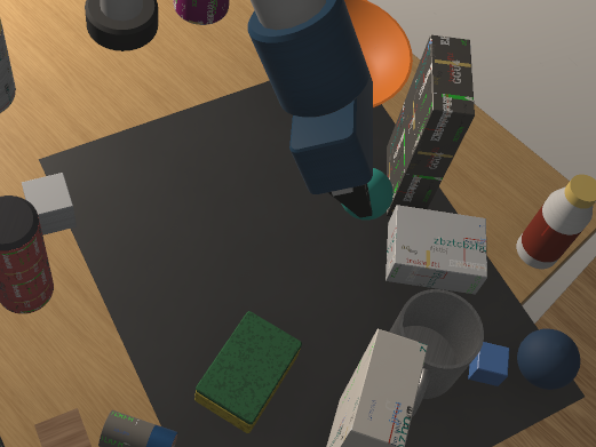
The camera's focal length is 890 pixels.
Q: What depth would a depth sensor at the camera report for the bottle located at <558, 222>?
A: In camera coordinates, the bottle located at <558, 222> has a depth of 33.8 inches.
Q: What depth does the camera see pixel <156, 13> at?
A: Along the camera's viewing axis, pixel <156, 13> is 39.1 inches out.
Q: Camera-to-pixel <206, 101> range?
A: The camera's distance to pixel <206, 101> comes out to 38.6 inches.
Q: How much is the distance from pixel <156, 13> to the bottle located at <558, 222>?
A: Taking depth into account, pixel <156, 13> and the bottle located at <558, 222> are 19.4 inches apart.
